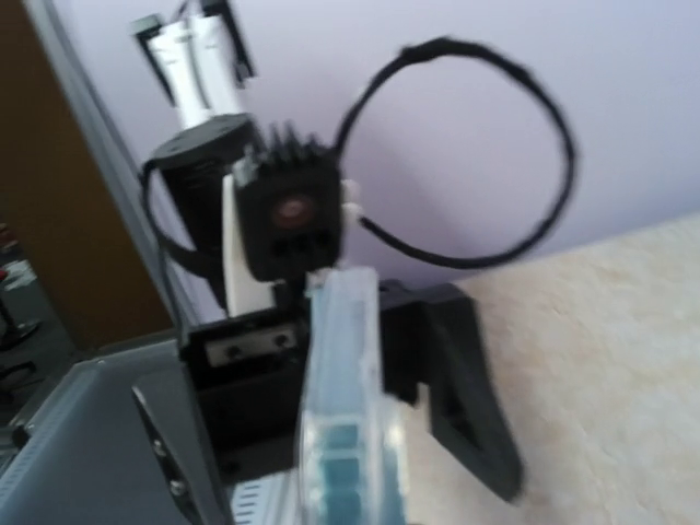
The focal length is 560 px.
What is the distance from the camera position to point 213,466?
0.540 ft

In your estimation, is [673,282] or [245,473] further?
[673,282]

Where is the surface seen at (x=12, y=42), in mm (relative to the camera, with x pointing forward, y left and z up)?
(1124, 766, 510)

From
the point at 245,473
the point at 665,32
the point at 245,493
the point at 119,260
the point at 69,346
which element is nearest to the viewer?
the point at 245,473

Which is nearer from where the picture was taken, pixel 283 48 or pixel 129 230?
pixel 283 48

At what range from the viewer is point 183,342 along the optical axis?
215mm

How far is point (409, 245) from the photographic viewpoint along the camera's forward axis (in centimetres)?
78.5

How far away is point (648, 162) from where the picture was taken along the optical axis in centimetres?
70.7

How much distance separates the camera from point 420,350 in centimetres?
22.7

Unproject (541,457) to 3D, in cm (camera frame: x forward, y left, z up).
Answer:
(43.1, -16.3, -16.0)

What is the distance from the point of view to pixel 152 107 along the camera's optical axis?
723 mm

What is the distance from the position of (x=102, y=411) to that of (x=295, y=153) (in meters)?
0.693

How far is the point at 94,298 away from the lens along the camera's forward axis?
4.761ft

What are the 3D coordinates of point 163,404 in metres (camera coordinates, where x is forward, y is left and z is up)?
(0.178, 0.060, -0.047)

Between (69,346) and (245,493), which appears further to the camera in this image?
(69,346)

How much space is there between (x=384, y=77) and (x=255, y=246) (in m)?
0.556

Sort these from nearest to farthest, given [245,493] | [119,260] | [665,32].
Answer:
[245,493]
[665,32]
[119,260]

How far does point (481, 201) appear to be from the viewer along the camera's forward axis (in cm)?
75.2

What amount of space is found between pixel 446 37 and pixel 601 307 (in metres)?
0.373

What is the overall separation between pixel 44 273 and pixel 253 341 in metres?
1.483

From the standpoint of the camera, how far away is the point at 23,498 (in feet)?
1.942

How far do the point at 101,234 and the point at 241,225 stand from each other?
4.261 feet

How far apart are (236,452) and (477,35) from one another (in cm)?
61.0
